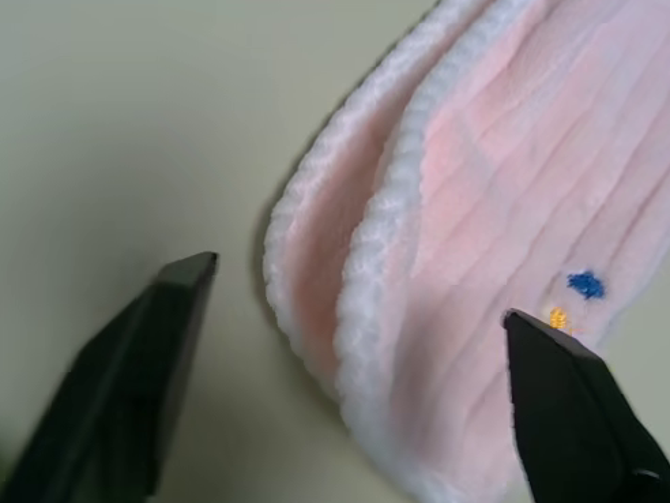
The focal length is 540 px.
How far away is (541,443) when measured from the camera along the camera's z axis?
4.13 inches

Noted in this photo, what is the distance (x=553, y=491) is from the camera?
0.098m

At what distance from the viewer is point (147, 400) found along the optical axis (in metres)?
0.081

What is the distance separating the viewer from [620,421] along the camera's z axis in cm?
8.6

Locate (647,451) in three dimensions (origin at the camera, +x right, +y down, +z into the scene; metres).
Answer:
(0.048, 0.031, 0.082)

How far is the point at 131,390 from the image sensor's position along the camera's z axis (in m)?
0.081

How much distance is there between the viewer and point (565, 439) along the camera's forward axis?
0.317ft

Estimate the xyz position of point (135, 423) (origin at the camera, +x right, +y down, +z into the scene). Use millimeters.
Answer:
(-31, 27, 82)

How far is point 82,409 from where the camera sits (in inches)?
2.95

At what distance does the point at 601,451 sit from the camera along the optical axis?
0.086m

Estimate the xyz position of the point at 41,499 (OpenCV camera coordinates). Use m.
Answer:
(-0.035, 0.030, 0.063)

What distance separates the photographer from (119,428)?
8.1 cm
